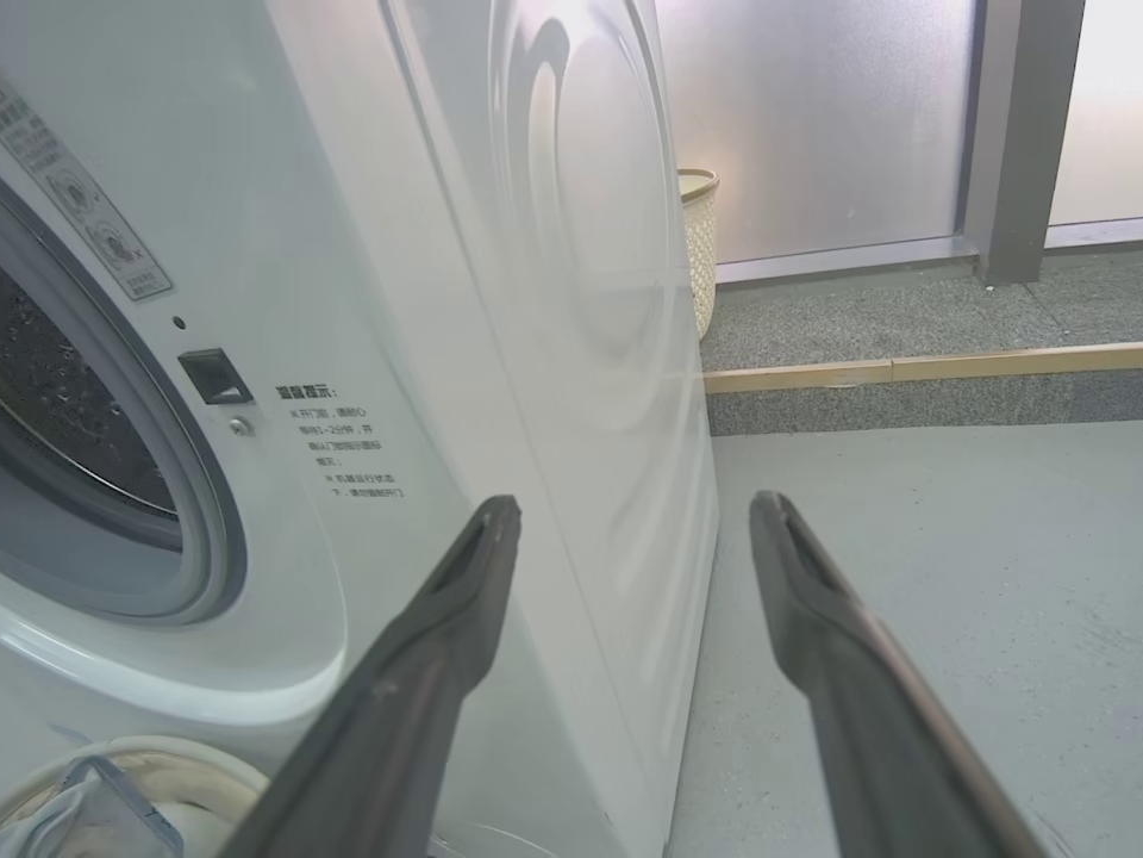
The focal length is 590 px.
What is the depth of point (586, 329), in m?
0.321
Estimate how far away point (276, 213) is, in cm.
16.0
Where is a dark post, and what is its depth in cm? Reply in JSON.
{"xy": [1006, 132], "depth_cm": 85.7}
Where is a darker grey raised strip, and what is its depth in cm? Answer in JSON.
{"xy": [1065, 287], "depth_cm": 93.4}
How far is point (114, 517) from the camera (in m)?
0.423
